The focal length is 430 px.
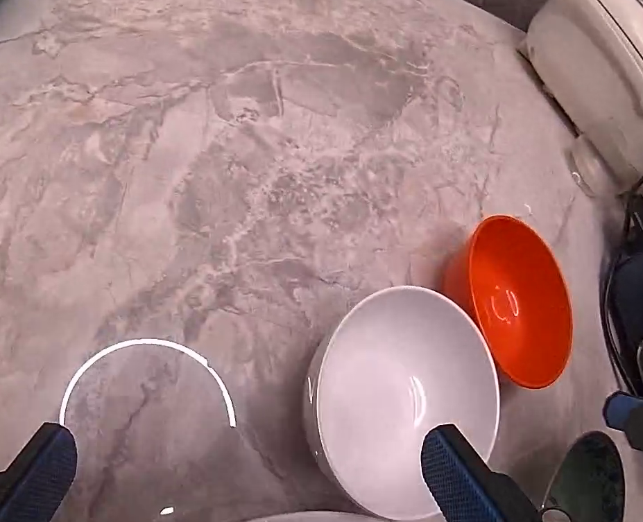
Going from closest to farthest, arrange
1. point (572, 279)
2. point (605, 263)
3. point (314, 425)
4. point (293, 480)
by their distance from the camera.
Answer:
point (314, 425), point (293, 480), point (572, 279), point (605, 263)

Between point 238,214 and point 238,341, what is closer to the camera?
point 238,341

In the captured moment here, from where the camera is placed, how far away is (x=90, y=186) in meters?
0.21

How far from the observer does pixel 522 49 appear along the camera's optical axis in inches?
20.95

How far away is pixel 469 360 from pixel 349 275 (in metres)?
0.09

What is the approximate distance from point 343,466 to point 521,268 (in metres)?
0.19

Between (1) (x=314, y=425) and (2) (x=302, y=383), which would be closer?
(1) (x=314, y=425)

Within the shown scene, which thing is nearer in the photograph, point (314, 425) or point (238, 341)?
point (314, 425)

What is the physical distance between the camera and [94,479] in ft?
0.52

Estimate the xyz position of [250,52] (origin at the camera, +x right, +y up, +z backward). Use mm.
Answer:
(-48, 159, -295)

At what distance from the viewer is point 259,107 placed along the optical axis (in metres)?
0.28

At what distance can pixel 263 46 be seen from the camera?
30.3 cm

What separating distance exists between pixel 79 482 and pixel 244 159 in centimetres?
20.3

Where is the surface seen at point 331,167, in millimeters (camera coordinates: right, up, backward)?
(7, 63, -282)

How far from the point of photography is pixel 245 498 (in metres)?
0.18

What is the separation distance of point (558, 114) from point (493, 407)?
0.49 m

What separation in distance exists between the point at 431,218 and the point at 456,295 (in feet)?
0.27

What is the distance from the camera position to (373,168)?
0.30m

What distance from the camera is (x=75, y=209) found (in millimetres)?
199

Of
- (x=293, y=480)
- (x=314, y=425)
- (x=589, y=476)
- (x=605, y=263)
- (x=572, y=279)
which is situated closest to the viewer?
(x=314, y=425)

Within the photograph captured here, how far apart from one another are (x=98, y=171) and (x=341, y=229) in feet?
0.49

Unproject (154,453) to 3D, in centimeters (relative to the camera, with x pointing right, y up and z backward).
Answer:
(-7.7, -9.0, -17.5)

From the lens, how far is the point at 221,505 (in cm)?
17.9
